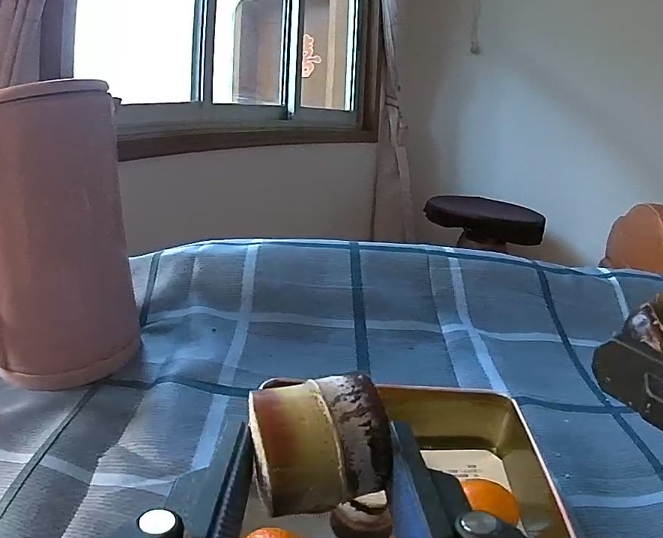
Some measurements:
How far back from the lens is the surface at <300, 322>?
about 40.8 cm
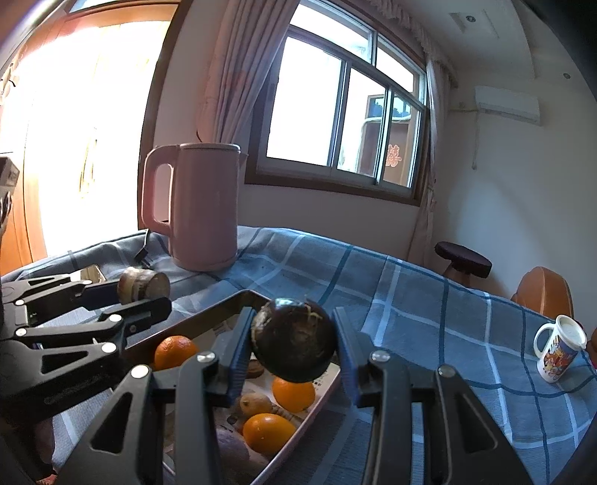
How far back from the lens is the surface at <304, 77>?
about 111.4 cm
